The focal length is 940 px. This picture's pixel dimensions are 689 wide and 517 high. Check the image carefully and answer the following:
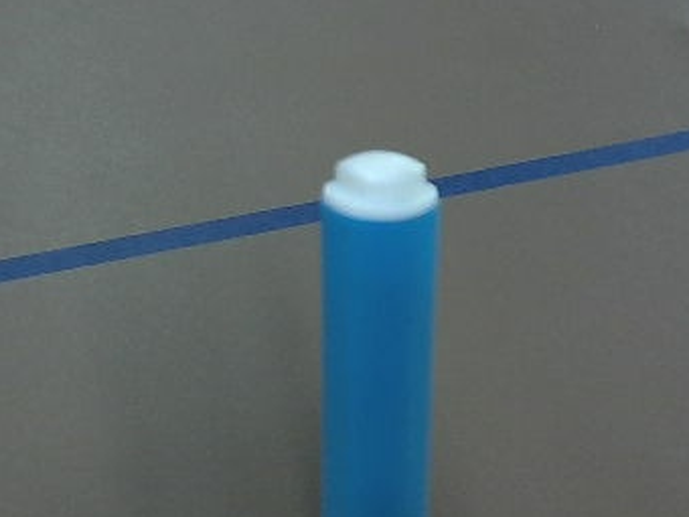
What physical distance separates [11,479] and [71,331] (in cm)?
5.6

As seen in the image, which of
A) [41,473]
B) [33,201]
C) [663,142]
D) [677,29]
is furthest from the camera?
[677,29]

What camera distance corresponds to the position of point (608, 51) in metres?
0.441

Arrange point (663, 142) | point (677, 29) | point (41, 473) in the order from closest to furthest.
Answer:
point (41, 473) < point (663, 142) < point (677, 29)

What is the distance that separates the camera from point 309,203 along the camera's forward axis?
38.2cm

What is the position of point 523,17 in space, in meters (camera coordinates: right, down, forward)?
(0.087, -0.117, 0.450)

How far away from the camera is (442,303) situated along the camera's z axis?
36.1cm

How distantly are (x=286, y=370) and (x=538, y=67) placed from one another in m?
0.192

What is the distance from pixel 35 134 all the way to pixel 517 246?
8.15 inches

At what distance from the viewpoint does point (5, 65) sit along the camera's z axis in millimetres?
412

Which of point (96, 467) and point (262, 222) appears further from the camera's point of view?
point (262, 222)

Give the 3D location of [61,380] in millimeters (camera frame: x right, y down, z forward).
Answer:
(-101, 43, 333)

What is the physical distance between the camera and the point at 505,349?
35.2 centimetres

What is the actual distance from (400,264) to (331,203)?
1.3 centimetres

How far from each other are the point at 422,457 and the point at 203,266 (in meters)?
0.231

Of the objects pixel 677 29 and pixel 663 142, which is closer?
pixel 663 142

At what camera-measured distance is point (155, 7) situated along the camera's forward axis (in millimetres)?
438

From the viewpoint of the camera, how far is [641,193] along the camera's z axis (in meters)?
0.396

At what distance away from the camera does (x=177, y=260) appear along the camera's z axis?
36.2cm

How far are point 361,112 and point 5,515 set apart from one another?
0.216 metres

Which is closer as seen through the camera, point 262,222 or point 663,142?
point 262,222

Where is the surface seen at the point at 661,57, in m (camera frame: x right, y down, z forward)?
(0.149, -0.094, 0.442)

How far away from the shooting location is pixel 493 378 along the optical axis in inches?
13.62
